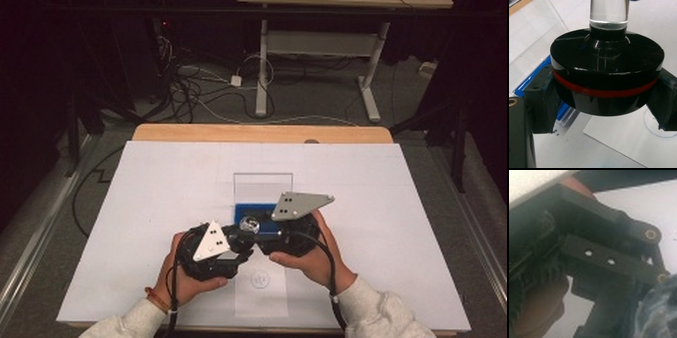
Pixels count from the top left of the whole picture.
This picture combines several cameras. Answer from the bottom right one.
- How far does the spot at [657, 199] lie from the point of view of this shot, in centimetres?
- Maybe 45.3 centimetres.
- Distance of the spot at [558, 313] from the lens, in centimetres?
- Close to 20.0 centimetres.
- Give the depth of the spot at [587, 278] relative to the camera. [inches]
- Close to 6.6 inches.
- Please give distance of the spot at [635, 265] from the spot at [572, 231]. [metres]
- Looks like 0.031 metres.
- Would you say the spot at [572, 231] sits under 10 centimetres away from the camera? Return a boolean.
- false
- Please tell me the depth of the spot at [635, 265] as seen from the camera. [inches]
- I'd say 6.3 inches.
